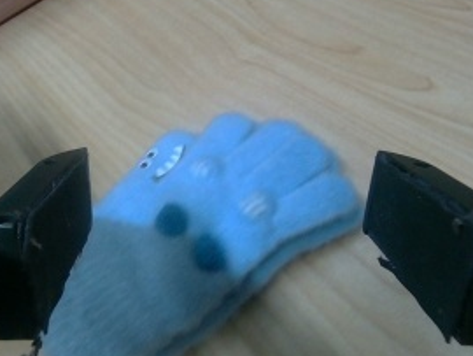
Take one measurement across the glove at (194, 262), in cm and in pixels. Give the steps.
True size ≈ 7.4 cm
Edges: (128, 173), (232, 314)
Size in the image = sqrt((232 - 128)^2 + (314 - 173)^2) = 175 px
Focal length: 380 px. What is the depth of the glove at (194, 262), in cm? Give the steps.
Depth = focal length * true size / size in the image = 380 * 7.4 / 175 = 16.1 cm
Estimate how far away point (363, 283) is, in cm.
14.3
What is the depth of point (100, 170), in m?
0.200
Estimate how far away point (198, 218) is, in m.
0.150
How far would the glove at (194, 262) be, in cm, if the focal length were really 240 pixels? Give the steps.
Depth = focal length * true size / size in the image = 240 * 7.4 / 175 = 10.1 cm
